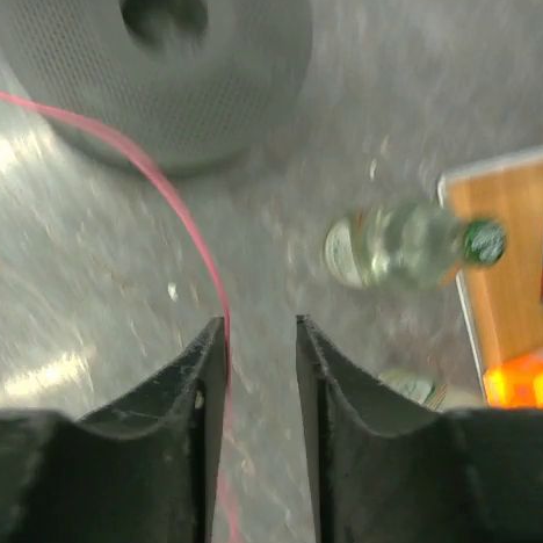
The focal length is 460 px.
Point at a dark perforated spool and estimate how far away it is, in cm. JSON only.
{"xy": [195, 105], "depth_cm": 29.3}
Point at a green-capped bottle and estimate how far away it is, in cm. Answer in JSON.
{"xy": [412, 244], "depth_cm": 26.7}
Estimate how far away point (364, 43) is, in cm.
39.9
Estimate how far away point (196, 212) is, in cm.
36.1
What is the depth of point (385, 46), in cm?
40.5
